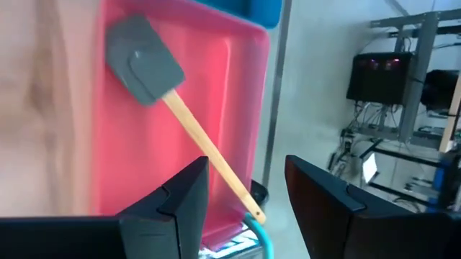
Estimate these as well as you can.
[request] Approach-axis distance from fingertips to the pink tray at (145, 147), please.
[reply] 160 mm
[request] if the hand moves 63 mm straight ahead, does it still fall short of the wooden handle at (171, 98)
Yes or no?
[reply] yes
[request] Horizontal alignment with the wooden handle at (171, 98) requires moving which way, left or right?
[reply] left
[request] Could you work out how far sideways the hand has to go to line up with the pink tray?
[reply] left by 112 mm
